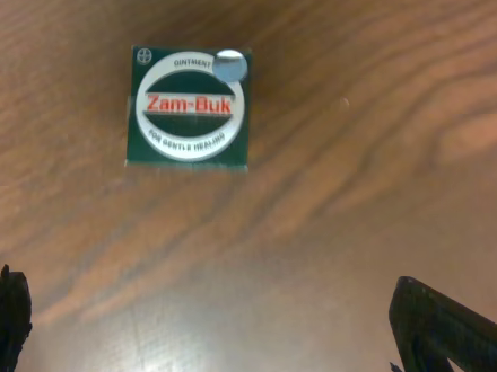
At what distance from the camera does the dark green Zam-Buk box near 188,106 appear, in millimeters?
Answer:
187 mm
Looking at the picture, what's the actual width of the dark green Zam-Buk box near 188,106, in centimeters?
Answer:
6.1 cm
